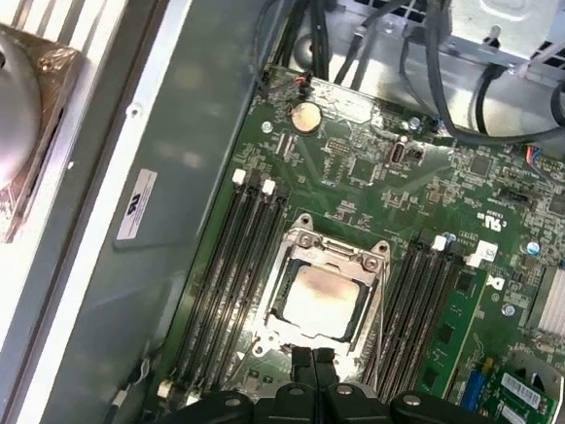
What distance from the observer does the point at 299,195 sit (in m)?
0.265

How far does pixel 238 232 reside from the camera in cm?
26.4

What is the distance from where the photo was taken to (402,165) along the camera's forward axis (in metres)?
0.262

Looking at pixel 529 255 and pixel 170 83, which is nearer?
pixel 170 83

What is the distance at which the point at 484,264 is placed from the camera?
0.839 feet

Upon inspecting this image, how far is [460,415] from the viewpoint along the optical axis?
0.099 meters

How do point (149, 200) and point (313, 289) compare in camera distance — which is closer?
point (149, 200)

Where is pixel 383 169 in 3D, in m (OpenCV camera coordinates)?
(0.069, -0.029, 0.262)

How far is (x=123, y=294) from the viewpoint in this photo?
0.179 meters

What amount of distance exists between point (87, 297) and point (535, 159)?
260 mm

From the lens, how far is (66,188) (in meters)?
0.119

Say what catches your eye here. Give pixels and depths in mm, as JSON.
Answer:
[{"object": "cpu cover", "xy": [332, 253], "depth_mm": 256}]

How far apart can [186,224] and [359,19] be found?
0.640 ft

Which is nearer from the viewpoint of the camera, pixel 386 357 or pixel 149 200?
pixel 149 200

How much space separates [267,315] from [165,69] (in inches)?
7.01

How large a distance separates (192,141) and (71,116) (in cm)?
16.7

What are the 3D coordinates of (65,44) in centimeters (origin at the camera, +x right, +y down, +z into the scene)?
(-16.9, -13.1, 30.2)

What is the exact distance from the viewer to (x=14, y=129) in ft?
0.919
